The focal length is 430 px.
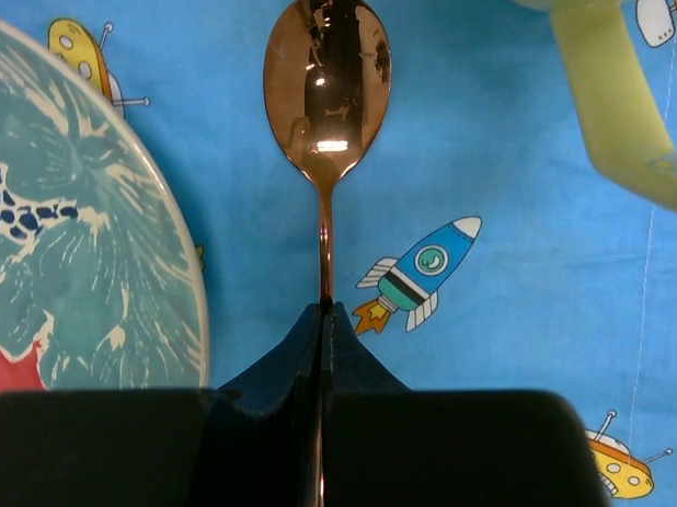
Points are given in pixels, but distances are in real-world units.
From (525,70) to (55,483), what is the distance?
0.149m

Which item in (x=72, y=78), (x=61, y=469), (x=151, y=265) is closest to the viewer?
(x=61, y=469)

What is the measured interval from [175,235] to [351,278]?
2.41 inches

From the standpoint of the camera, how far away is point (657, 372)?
0.501 ft

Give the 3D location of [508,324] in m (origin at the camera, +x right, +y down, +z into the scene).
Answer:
(0.061, 0.026, 0.155)

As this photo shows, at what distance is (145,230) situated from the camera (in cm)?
14.4

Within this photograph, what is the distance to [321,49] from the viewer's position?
127 millimetres

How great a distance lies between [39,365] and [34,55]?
0.118 meters

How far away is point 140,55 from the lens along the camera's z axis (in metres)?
0.147

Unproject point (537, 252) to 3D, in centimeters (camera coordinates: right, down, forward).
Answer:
(6.8, 0.0, 14.7)

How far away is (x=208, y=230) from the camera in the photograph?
159mm

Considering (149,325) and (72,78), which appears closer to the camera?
(72,78)

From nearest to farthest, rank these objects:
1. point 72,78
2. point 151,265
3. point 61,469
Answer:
1. point 61,469
2. point 72,78
3. point 151,265

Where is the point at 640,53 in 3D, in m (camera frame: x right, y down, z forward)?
(0.091, -0.060, 0.129)

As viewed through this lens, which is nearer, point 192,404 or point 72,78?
point 192,404

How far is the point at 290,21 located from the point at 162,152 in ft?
0.211

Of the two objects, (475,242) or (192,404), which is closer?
(192,404)

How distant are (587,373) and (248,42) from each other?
0.545ft

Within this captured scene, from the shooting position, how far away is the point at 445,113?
139mm

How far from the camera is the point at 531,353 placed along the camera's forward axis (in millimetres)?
156

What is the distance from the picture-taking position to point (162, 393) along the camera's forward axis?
3.4 centimetres

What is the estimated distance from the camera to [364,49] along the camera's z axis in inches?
5.03
